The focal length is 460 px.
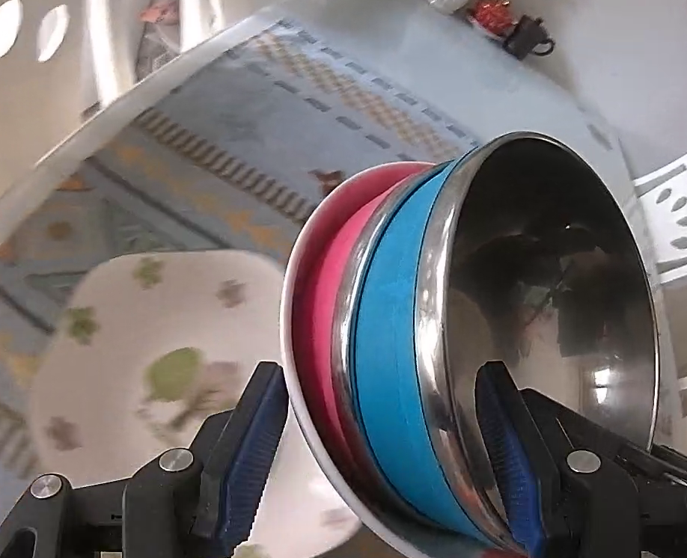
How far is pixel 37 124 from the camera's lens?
0.364 m

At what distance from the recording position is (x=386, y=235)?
0.378ft

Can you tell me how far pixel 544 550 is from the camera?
6.4cm

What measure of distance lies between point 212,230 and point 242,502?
0.282 metres

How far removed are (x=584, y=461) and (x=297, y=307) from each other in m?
0.079

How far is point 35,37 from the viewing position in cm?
31.2

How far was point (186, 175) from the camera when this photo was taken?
35.4 centimetres

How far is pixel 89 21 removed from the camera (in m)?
0.367

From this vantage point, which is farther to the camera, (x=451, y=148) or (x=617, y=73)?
(x=617, y=73)

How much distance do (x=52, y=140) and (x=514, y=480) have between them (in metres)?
0.492

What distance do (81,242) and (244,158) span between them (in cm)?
16.5

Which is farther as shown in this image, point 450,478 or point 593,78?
point 593,78

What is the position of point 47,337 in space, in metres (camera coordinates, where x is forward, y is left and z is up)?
(0.242, 0.185, -0.039)

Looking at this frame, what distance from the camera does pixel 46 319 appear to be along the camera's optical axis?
0.812 ft

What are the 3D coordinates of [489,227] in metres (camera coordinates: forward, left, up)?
(0.158, -0.052, 0.018)

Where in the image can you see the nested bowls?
(460, 352)

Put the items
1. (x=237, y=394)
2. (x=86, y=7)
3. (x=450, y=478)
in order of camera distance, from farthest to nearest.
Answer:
(x=86, y=7), (x=237, y=394), (x=450, y=478)

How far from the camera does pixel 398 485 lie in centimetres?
10.4

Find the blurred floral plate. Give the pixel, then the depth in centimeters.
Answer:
(175,376), 24.8 centimeters
